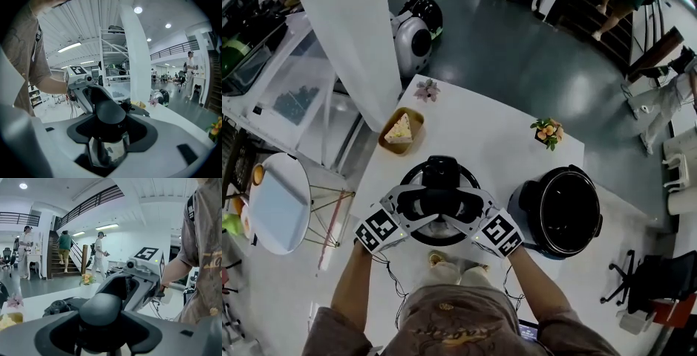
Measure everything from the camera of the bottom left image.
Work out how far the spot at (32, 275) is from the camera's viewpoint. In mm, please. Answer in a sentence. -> From the lens, the spot at (32, 275) is about 1722 millimeters away.
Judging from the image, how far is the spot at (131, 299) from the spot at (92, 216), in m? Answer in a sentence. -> In the real scene, the spot at (131, 299) and the spot at (92, 216) are separated by 3.681 meters, point to point.
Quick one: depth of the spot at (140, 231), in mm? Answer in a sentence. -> The estimated depth of the spot at (140, 231) from the camera is 2972 millimeters.
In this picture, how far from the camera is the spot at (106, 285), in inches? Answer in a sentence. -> The spot at (106, 285) has a depth from the camera of 6.9 inches.
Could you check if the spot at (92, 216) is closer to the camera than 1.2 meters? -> No.
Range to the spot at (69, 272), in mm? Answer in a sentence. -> The camera sees the spot at (69, 272) at a depth of 2659 millimeters.
